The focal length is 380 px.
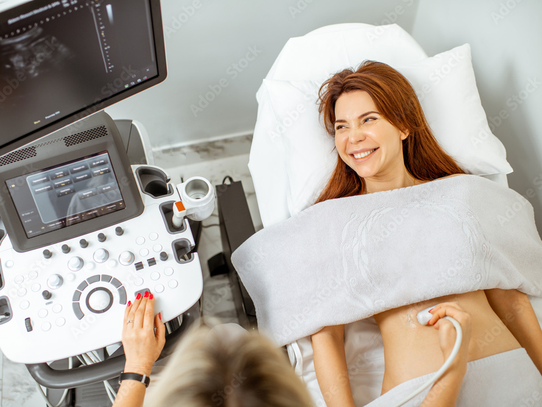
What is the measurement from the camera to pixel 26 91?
0.75 m

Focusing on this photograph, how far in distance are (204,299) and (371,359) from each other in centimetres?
85

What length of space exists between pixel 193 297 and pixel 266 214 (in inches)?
18.7

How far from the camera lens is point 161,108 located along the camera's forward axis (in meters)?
1.71

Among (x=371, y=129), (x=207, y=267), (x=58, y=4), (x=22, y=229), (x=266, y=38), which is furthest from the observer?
(x=207, y=267)

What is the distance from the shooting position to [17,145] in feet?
2.68

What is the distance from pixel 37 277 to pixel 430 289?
3.48 ft

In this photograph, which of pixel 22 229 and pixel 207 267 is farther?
pixel 207 267

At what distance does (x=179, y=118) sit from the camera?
1817 millimetres

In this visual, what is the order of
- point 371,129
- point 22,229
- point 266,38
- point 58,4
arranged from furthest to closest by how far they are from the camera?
point 266,38 → point 371,129 → point 22,229 → point 58,4

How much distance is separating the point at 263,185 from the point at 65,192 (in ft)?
2.26

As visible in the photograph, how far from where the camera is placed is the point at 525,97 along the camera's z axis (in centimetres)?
127

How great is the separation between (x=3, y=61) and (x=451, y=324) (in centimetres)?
112

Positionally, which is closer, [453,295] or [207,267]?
[453,295]

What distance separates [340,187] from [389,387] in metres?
0.63

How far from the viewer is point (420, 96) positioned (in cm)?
135

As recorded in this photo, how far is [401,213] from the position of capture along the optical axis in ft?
3.79

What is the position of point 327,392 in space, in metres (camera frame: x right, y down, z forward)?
(0.15, 0.51, 1.04)

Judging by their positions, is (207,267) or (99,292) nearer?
(99,292)

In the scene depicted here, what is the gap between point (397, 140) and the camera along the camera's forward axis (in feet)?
4.07

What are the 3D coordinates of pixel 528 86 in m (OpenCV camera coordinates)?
(0.83, -0.38, 1.25)

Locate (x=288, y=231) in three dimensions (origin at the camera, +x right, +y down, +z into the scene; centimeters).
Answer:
(6, 9, 121)

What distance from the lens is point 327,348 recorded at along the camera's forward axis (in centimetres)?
110
